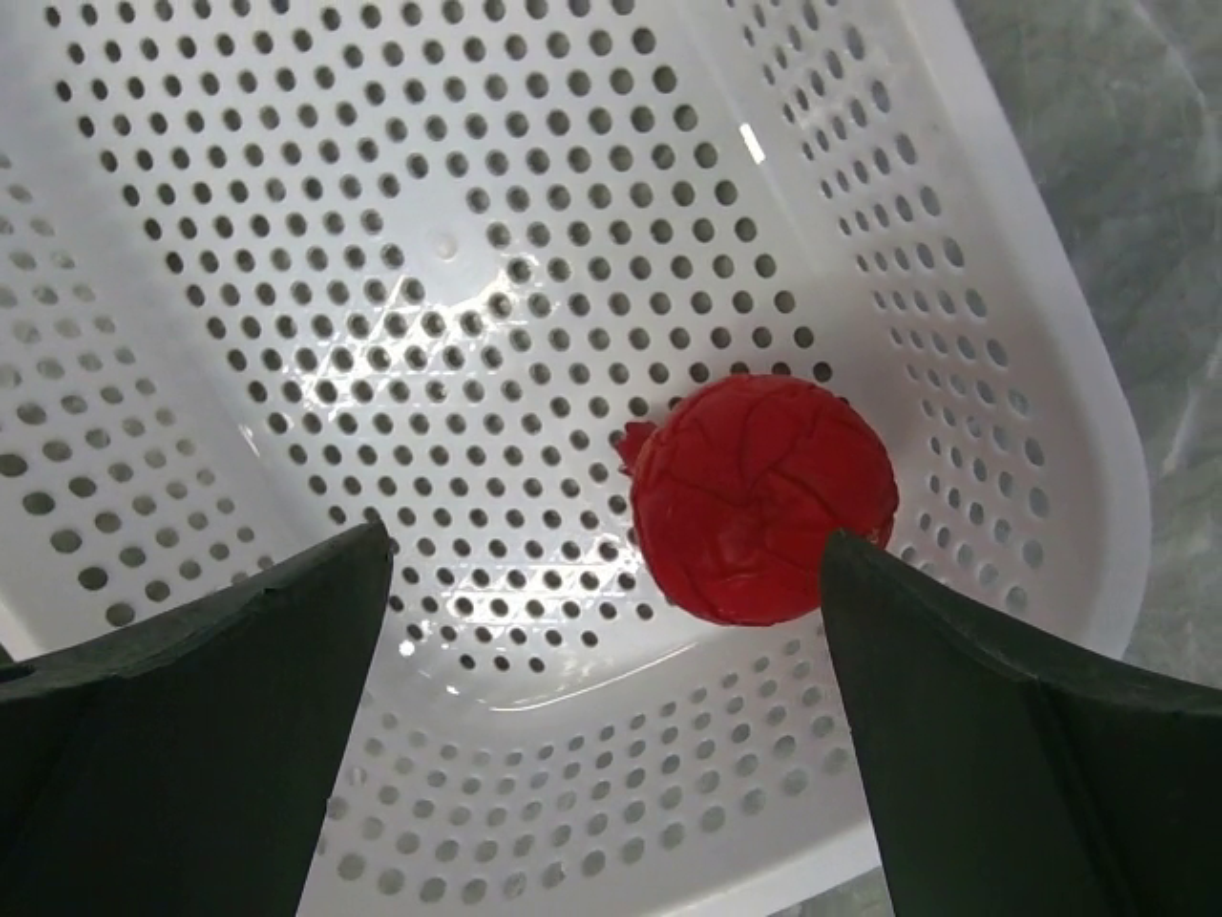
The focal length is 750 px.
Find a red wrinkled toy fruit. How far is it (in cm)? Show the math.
Location: (760, 463)
Edge pixels: (643, 555), (878, 440)
Size in pixels = √((878 - 643)² + (555 - 440)²) = 262 px
True size ≈ 6.3 cm
Depth = focal length × true size / size in pixels = 750 × 6.3 / 262 = 18.0 cm
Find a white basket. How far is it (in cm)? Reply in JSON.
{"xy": [273, 339], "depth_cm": 23.9}
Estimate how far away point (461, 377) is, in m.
0.235
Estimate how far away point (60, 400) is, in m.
0.207
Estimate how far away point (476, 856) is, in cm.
21.2
